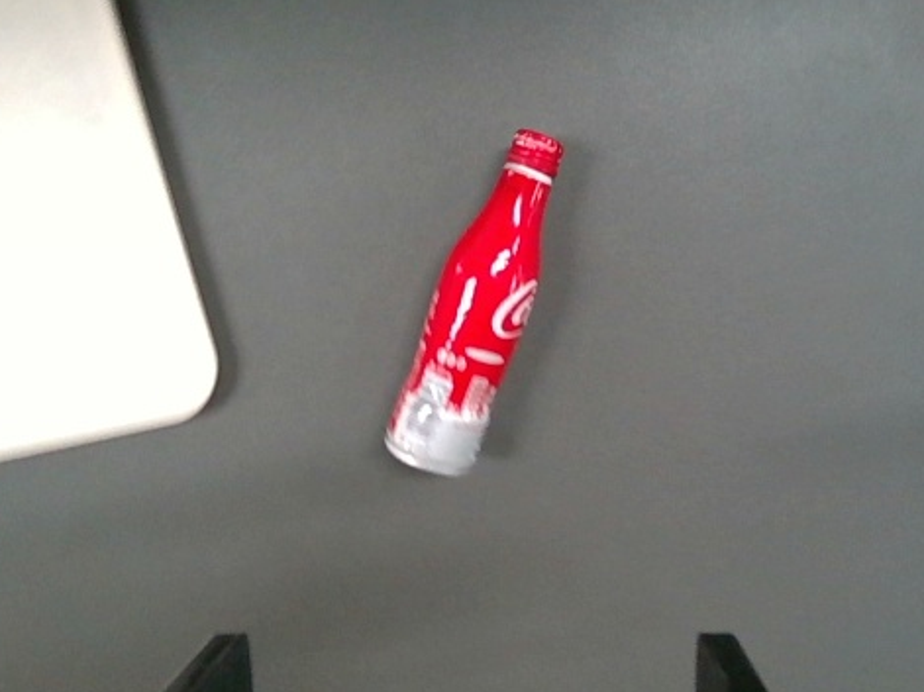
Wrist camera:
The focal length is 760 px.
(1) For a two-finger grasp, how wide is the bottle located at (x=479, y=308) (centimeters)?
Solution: Close to 4.9 cm.
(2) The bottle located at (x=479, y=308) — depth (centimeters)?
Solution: Approximately 39.0 cm.
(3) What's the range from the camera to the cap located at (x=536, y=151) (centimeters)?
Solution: Roughly 38.8 cm from the viewpoint.
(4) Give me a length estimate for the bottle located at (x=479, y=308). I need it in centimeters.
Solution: close to 18.6 cm
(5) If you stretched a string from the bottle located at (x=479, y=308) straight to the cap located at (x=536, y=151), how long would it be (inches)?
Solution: That's roughly 3.4 in.
